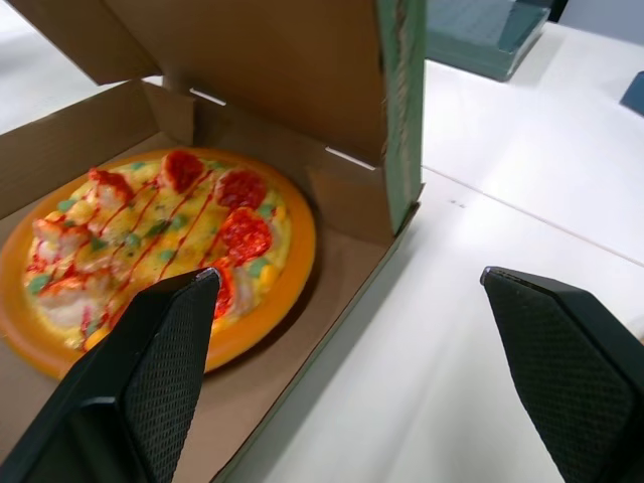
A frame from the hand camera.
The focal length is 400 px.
farther from camera: the spot at pixel (211,219) or the spot at pixel (576,397)?
A. the spot at pixel (211,219)
B. the spot at pixel (576,397)
A
farther from camera: the spot at pixel (142,440) or the spot at pixel (125,48)?
A. the spot at pixel (142,440)
B. the spot at pixel (125,48)
B
farther from camera: the spot at pixel (567,83) or the spot at pixel (222,249)?
A. the spot at pixel (222,249)
B. the spot at pixel (567,83)
B
